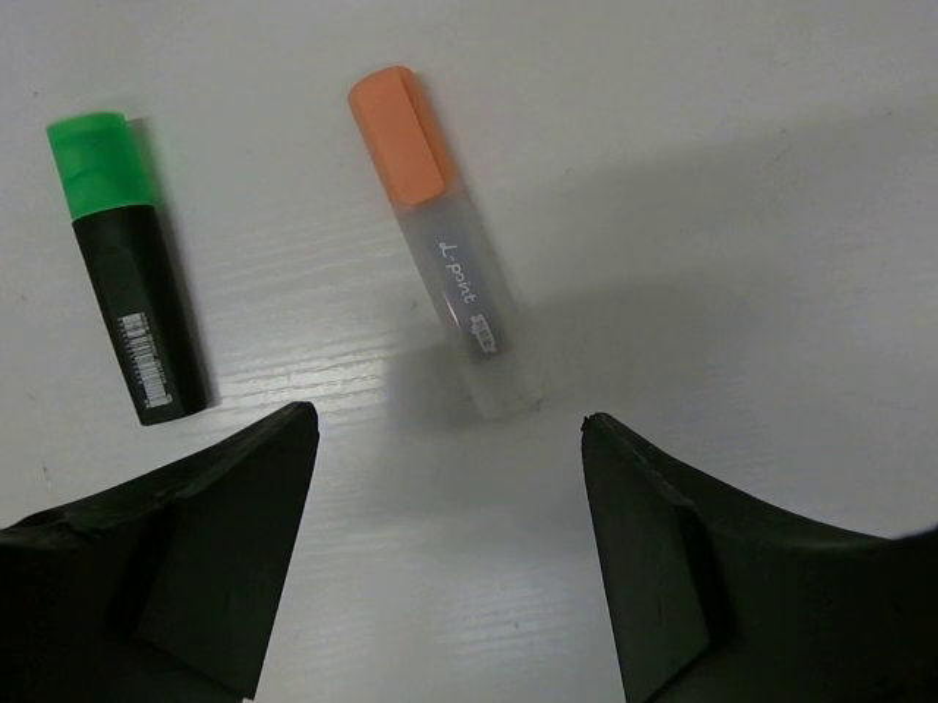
I need the distance between the fingertips and the orange cap @ <400, 138>.
approximately 9.5 centimeters

How far left/right must the TCP travel to sit in line with the green cap @ <101, 166>?
left by 11.8 centimeters

What's the remaining forward stroke to the green cap @ <101, 166>?
approximately 8.7 centimeters

